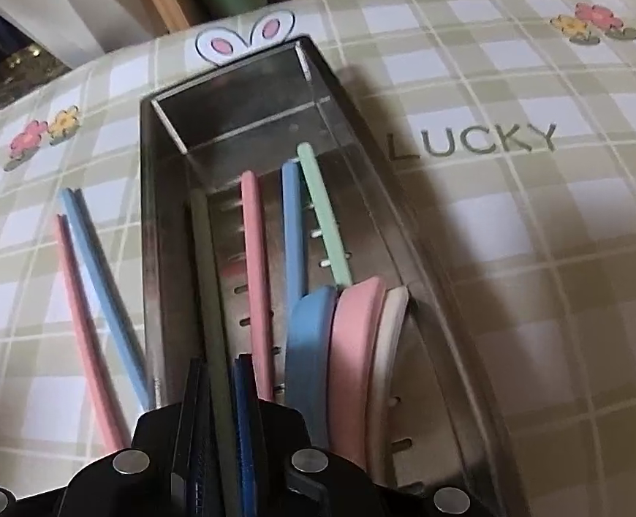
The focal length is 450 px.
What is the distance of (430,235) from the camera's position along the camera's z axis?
186mm

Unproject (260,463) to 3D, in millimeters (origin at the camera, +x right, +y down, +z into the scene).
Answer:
(-9, 39, 79)

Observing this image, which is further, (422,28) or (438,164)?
(422,28)

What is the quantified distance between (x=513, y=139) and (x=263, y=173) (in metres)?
0.129

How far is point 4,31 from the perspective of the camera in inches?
18.73

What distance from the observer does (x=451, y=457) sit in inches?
5.39

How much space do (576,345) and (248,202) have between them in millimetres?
154

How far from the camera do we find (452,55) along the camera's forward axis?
9.87 inches

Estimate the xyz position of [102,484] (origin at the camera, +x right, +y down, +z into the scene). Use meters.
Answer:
(-0.035, 0.039, 0.064)

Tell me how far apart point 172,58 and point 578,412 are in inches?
12.61

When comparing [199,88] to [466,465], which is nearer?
[466,465]

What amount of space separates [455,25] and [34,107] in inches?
13.84

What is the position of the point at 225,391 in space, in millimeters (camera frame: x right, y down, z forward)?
(-33, 49, 159)

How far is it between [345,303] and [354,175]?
0.252 ft

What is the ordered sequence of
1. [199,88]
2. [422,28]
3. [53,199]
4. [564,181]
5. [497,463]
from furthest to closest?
[422,28] > [53,199] > [199,88] > [564,181] > [497,463]

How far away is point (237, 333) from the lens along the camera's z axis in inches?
6.98

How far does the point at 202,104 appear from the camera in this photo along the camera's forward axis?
8.97 inches

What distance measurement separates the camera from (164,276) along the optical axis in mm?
155

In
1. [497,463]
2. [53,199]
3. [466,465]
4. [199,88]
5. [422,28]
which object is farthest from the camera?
[422,28]

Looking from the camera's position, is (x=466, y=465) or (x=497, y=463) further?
(x=466, y=465)

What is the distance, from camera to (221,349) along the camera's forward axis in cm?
17.1

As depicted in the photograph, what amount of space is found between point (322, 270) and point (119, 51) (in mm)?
271

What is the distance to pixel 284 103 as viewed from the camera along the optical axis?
0.791 ft
